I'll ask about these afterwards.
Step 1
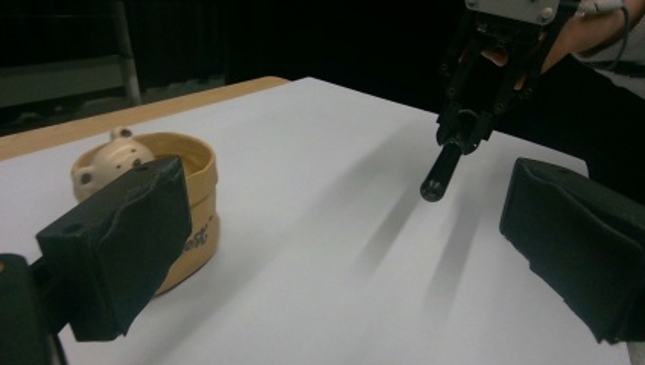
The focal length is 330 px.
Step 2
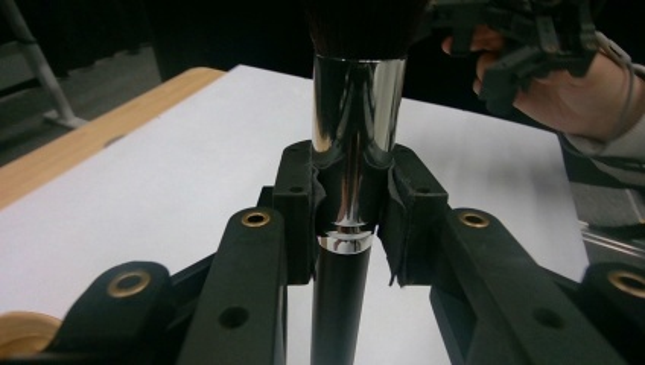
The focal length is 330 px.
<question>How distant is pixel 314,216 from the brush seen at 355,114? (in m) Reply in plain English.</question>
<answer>About 0.028 m.</answer>
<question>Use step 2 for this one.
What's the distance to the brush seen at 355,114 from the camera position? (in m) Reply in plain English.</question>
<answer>0.078 m or so.</answer>
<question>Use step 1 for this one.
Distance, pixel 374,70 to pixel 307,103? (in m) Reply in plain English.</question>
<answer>Roughly 0.550 m in a straight line.</answer>
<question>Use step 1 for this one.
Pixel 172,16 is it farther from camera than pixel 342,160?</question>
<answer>yes</answer>
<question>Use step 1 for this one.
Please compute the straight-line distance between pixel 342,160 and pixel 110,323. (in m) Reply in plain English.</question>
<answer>About 0.344 m apart.</answer>
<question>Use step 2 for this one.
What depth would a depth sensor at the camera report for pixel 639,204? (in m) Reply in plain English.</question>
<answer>Roughly 1.249 m from the viewpoint.</answer>
